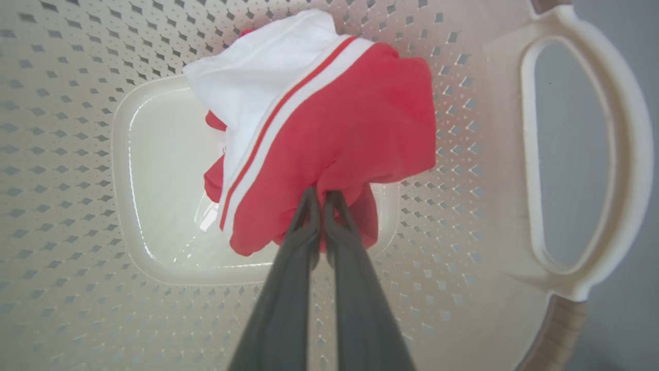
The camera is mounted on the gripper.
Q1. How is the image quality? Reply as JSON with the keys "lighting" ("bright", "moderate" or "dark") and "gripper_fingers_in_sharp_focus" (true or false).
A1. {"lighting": "moderate", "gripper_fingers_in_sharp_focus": false}

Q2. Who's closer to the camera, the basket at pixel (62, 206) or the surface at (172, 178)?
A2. The basket at pixel (62, 206)

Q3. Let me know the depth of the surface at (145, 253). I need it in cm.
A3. About 23.5 cm

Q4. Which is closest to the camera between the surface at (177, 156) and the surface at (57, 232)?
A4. The surface at (57, 232)

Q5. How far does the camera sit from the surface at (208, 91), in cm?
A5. About 16.3 cm

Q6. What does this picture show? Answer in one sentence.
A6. A gripper's two dark fingers reach down to a crumpled red and white piece of fabric inside a pale plastic basket with a perforated pattern and a handle.

